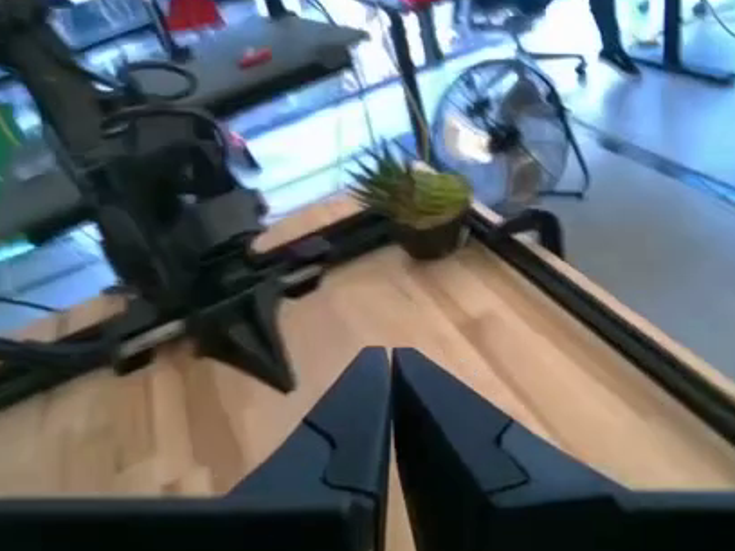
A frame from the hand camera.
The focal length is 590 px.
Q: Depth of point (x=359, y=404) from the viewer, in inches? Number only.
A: 3.1
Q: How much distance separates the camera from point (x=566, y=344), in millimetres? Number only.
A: 528
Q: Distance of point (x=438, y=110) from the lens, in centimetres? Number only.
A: 229.9
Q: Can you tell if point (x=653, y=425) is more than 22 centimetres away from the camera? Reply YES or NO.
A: YES.
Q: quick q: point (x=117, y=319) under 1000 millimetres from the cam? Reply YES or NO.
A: YES.
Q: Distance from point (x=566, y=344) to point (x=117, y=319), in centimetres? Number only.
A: 52.9
